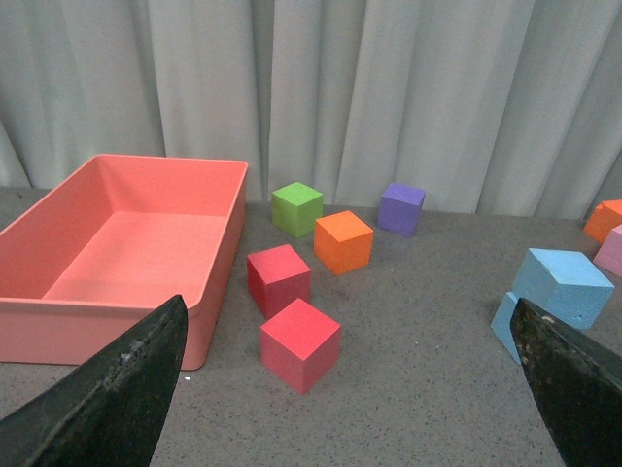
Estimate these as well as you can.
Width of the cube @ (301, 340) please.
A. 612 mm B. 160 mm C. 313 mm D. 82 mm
D. 82 mm
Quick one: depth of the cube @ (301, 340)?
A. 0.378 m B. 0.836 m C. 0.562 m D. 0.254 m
A. 0.378 m
